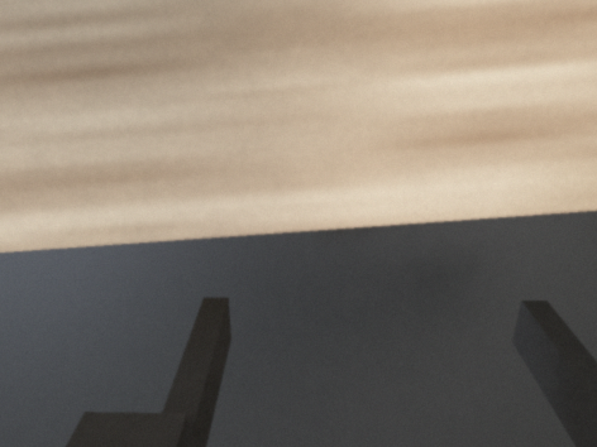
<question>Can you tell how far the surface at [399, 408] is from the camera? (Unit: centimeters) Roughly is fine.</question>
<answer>Along the camera's viewing axis, the surface at [399, 408] is 17 cm out.</answer>
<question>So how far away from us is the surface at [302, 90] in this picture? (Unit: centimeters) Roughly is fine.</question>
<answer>The camera sees the surface at [302, 90] at a depth of 7 cm.</answer>
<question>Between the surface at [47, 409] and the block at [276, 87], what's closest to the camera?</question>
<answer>Of the surface at [47, 409] and the block at [276, 87], the one in front from the camera's view is the block at [276, 87].</answer>
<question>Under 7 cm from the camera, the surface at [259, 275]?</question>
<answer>No</answer>
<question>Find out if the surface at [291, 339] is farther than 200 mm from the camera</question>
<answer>No</answer>
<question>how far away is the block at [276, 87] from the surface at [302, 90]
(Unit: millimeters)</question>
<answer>The estimated distance from the block at [276, 87] to the surface at [302, 90] is 4 mm.</answer>
